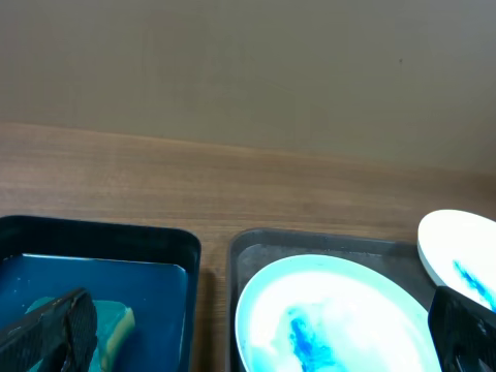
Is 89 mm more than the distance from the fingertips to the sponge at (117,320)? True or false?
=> false
